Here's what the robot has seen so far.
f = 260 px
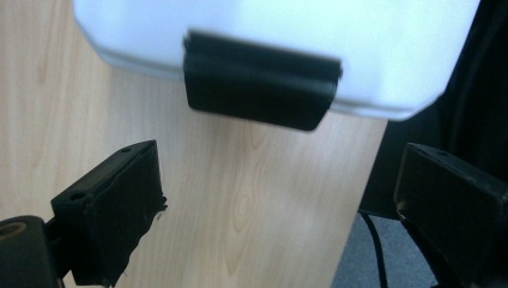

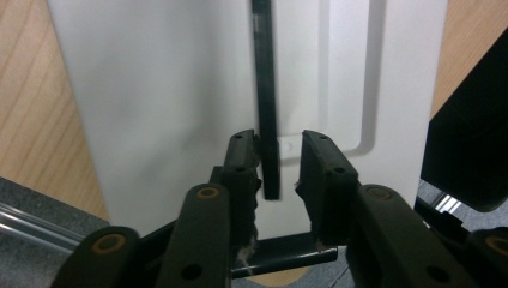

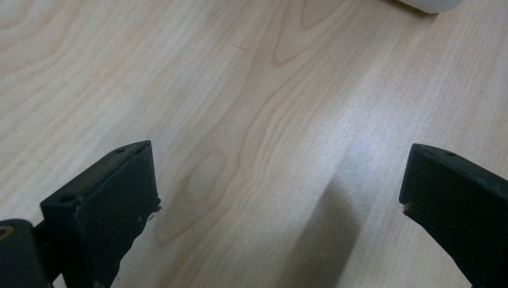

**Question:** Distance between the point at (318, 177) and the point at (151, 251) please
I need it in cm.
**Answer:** 7.7 cm

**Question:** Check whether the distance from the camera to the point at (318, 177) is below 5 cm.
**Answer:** No

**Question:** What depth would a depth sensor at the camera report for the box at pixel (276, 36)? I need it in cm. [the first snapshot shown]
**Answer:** 11.5 cm

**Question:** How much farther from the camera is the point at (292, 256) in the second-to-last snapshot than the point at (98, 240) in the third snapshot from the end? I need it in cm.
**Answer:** 9.1 cm

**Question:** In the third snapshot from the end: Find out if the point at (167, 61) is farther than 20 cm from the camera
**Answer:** No

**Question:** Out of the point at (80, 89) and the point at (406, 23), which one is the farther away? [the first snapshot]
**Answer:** The point at (80, 89)

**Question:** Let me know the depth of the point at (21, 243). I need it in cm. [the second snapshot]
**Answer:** 83.6 cm

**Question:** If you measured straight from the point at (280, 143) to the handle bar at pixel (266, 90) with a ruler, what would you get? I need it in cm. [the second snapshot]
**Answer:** 3.2 cm

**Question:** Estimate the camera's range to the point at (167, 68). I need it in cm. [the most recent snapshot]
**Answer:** 12.8 cm

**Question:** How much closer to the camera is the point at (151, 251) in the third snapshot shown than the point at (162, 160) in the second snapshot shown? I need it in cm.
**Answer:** 3.2 cm

